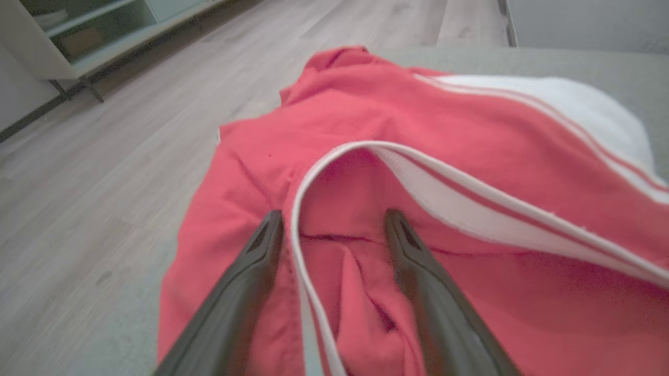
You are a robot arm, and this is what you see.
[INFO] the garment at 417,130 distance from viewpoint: 0.103 m
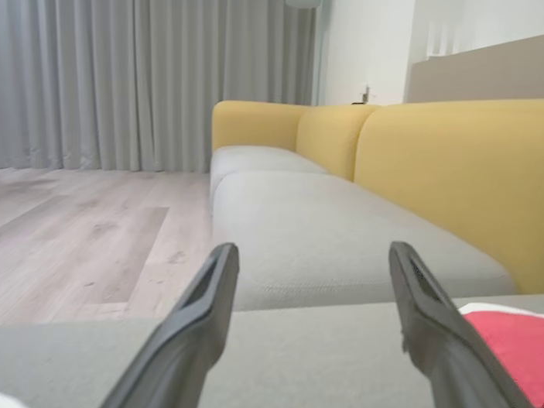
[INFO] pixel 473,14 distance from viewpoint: 1.736 m
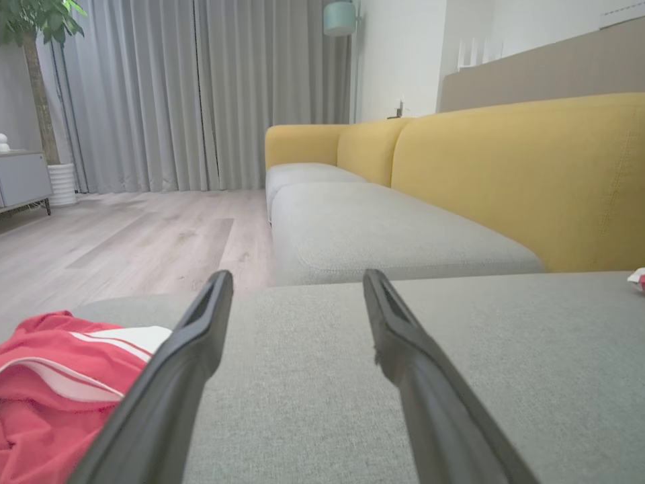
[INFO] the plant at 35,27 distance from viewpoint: 2.353 m
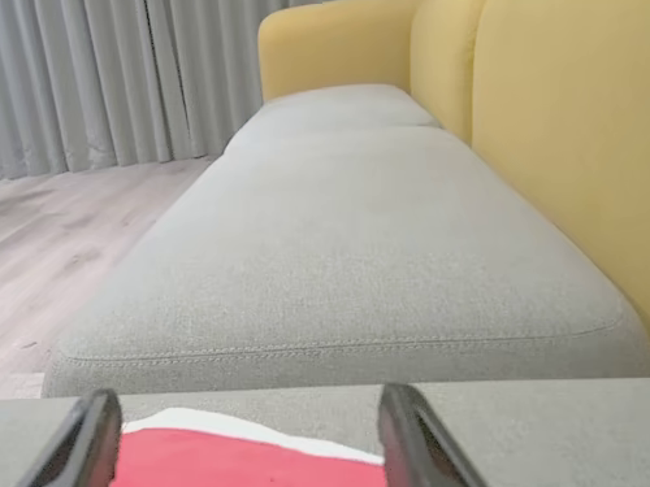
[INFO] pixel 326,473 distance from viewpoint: 0.237 m
